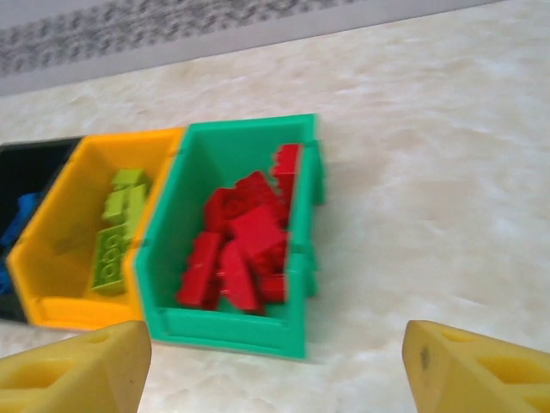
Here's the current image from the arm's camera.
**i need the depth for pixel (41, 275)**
Roughly 28.9 cm from the viewpoint.

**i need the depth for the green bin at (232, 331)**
Roughly 23.5 cm from the viewpoint.

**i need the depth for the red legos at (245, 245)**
Roughly 25.1 cm from the viewpoint.

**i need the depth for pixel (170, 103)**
Roughly 47.9 cm from the viewpoint.

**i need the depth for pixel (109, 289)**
Roughly 30.6 cm from the viewpoint.

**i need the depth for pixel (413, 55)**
Roughly 40.6 cm from the viewpoint.

